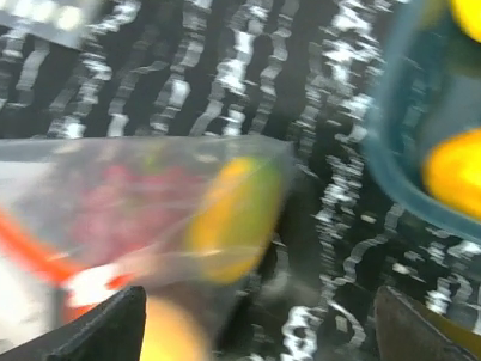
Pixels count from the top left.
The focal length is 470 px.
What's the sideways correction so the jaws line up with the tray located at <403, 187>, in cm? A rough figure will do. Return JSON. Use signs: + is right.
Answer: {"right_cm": 9}
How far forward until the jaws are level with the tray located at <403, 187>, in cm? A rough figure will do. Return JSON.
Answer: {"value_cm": 14}
